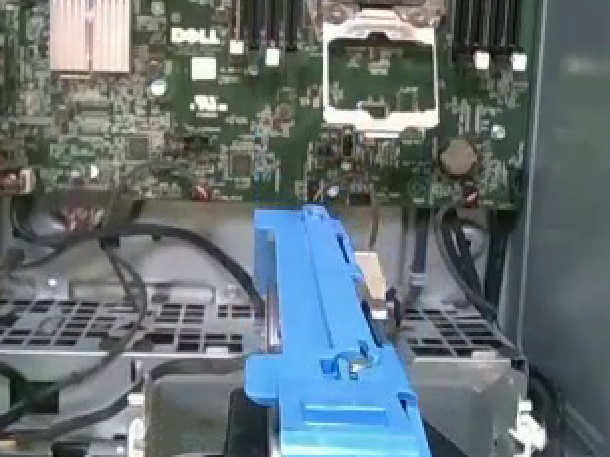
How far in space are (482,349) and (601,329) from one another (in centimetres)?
6.6

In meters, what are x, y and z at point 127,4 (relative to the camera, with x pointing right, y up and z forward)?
(-0.097, 0.122, 0.418)

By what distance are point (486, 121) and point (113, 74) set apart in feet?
0.706

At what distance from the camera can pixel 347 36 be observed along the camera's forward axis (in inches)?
17.02

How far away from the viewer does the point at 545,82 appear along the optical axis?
44.3 cm

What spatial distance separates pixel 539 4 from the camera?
446 mm

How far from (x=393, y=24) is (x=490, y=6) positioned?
58mm

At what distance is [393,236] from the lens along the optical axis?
0.482m

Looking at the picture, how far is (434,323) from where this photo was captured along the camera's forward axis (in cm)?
46.0

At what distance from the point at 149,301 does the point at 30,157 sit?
10.9cm

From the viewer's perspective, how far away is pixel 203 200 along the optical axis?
44.7 centimetres

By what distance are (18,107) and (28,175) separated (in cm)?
3.9

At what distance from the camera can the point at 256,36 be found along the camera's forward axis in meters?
0.430

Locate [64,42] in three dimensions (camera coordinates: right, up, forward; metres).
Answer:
(-0.133, 0.103, 0.420)

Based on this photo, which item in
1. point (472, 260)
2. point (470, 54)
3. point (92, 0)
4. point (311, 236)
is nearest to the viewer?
point (311, 236)

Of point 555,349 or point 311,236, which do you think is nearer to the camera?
point 311,236

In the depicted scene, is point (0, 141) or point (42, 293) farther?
point (42, 293)

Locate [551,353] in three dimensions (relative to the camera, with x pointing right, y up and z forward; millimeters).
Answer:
(130, -66, 429)

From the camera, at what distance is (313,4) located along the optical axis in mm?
430

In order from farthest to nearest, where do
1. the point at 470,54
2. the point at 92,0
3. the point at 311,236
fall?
the point at 470,54
the point at 92,0
the point at 311,236

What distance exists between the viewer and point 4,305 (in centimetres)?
44.5
